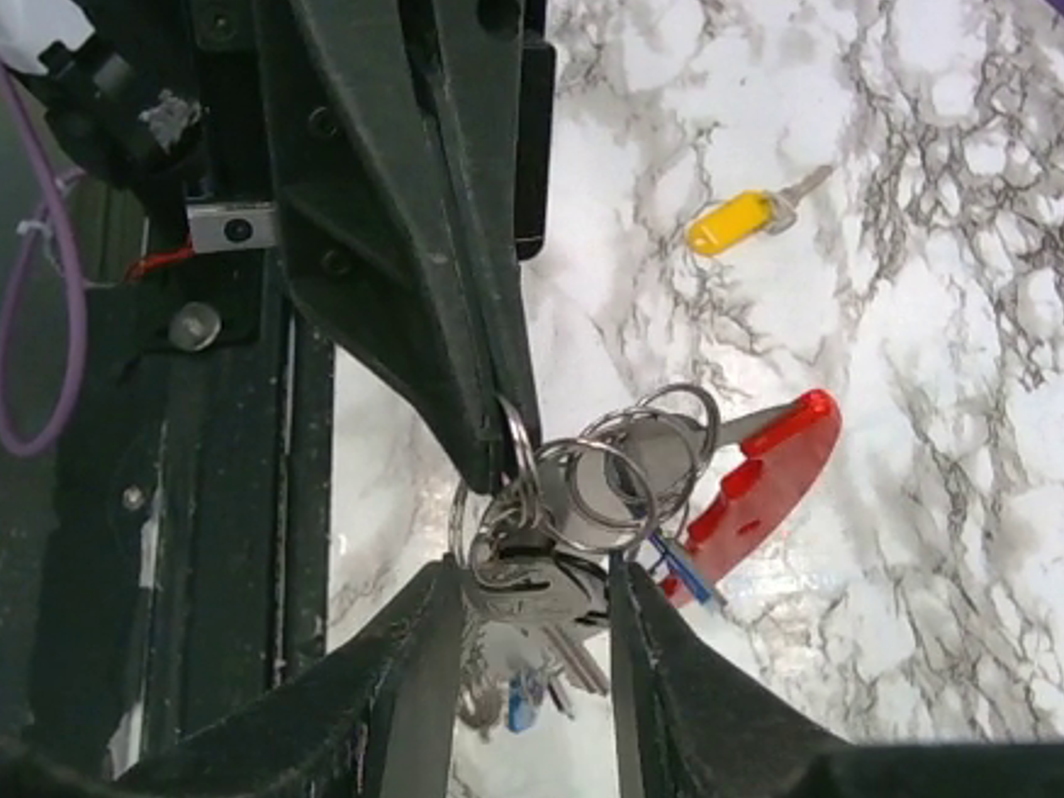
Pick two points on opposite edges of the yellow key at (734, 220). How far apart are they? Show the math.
True size ≈ 5.1 cm
Edges: (689, 245), (773, 200)
Apparent size = sqrt((773 - 689)^2 + (245 - 200)^2) = 95 px
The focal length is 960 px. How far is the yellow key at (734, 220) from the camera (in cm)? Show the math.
Distance = focal length * true size / apparent size = 960 * 5.1 / 95 = 51.5 cm
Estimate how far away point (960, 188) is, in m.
0.503
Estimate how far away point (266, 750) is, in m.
0.078
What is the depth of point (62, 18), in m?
0.408
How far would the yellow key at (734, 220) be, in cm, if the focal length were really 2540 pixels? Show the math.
Distance = focal length * true size / apparent size = 2540 * 5.1 / 95 = 136.4 cm
